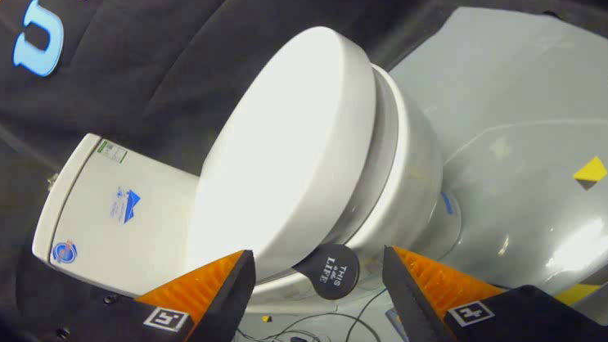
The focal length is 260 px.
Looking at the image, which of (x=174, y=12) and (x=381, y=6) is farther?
(x=381, y=6)

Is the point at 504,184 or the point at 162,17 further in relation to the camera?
the point at 162,17

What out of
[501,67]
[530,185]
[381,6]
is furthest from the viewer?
[381,6]

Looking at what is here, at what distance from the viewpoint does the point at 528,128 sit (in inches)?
15.89

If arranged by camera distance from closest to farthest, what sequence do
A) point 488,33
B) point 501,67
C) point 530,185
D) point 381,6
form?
point 530,185 < point 501,67 < point 488,33 < point 381,6

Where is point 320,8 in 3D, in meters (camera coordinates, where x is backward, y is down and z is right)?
(-0.691, -0.593, 0.045)

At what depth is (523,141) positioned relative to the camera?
0.41m

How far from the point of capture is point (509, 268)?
1.085ft

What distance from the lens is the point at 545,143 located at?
361 millimetres

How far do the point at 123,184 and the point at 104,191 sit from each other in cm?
5.6

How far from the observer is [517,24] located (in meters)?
0.46

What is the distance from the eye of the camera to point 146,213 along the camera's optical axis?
0.46 meters

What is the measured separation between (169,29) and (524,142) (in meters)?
1.02

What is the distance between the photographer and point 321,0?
0.67 meters

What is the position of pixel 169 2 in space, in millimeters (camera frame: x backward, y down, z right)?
(-556, -559, -426)

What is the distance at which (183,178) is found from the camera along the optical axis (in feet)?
1.94

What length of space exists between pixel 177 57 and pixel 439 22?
3.152 ft

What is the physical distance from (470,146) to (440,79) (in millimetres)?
288

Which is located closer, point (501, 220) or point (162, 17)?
point (501, 220)

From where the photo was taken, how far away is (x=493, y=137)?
47.3 cm

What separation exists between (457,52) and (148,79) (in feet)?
3.39

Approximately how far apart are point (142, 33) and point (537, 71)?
3.748 ft

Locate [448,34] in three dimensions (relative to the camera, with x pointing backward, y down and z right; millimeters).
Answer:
(-688, -524, 497)
